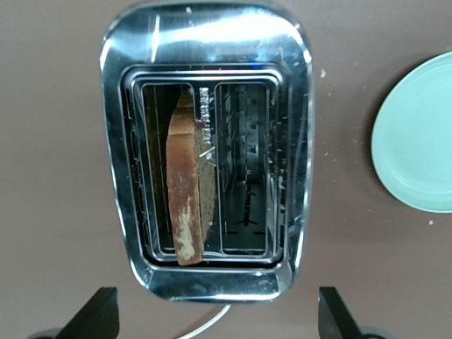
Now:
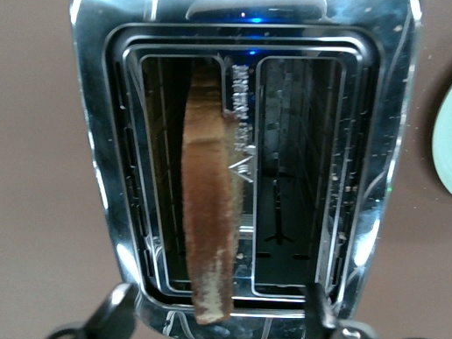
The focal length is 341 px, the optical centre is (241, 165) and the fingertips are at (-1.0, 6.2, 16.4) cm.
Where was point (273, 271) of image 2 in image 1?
[238, 241]
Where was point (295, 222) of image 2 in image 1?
[259, 212]
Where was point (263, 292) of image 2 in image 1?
[229, 253]
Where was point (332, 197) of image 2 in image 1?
[271, 175]
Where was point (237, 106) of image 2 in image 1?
[203, 114]
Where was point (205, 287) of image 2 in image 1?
[180, 225]
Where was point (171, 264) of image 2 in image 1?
[162, 238]
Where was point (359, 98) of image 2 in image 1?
[280, 108]
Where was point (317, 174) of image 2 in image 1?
[263, 164]
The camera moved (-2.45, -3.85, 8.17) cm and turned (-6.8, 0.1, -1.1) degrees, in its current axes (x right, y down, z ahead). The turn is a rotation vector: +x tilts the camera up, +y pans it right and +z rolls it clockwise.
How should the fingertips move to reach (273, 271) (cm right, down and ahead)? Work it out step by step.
Same point in image 1: (238, 241)
Lens distortion: small
With the camera's turn undone = (238, 241) rotated by (6.8, -0.1, 1.1) degrees = (236, 199)
Parallax in y = 199 − 271 = -72 px
Pixels from centre = 199 − 165 = 34 px
Depth = (focal length × move down − pixels from centre × move ahead) / parallax = (341 × (-3.85) − 34 × 8.17) / (-72) = (-1312.85 − 277.78) / (-72) = -1590.63 / (-72) = 22.1 cm
Right of the camera = (x − centre x) × depth / focal length = (273 − 241) × 22.1 / 341 = 2.1 cm
Down from the camera = (y − centre y) × depth / focal length = (271 − 165) × 22.1 / 341 = 6.9 cm
From the fingertips = (right, down, depth) − fingertips = (2.1, 6.9, 22.1) − (-1.0, 6.2, 16.4) = (3.1, 0.7, 5.7) cm
Between the fingers? no
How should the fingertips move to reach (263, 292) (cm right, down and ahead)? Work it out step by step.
Same point in image 1: (229, 253)
Lens distortion: small
With the camera's turn undone = (229, 253) rotated by (6.8, -0.1, 1.1) degrees = (227, 211)
Parallax in y = 211 − 292 = -81 px
Pixels from centre = 211 − 165 = 46 px
Depth = (focal length × move down − pixels from centre × move ahead) / parallax = (341 × (-3.85) − 46 × 8.17) / (-81) = (-1312.85 − 375.82) / (-81) = -1688.67 / (-81) = 20.8 cm
Right of the camera = (x − centre x) × depth / focal length = (263 − 241) × 20.8 / 341 = 1.3 cm
Down from the camera = (y − centre y) × depth / focal length = (292 − 165) × 20.8 / 341 = 7.7 cm
From the fingertips = (right, down, depth) − fingertips = (1.3, 7.7, 20.8) − (-1.0, 6.2, 16.4) = (2.3, 1.5, 4.4) cm
Between the fingers? no
